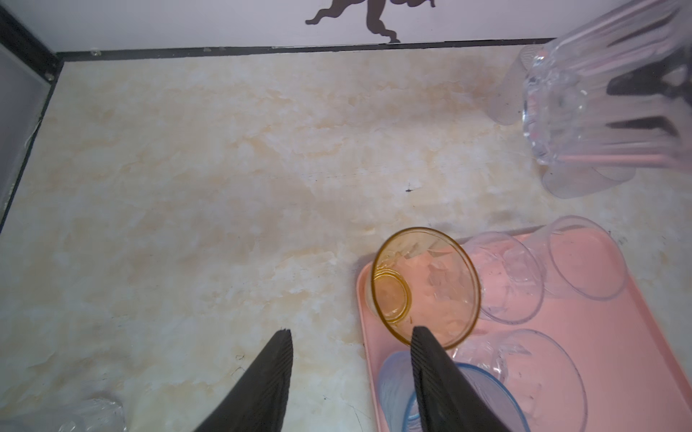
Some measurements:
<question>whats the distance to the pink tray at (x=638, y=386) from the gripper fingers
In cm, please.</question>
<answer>approx. 43.1 centimetres</answer>
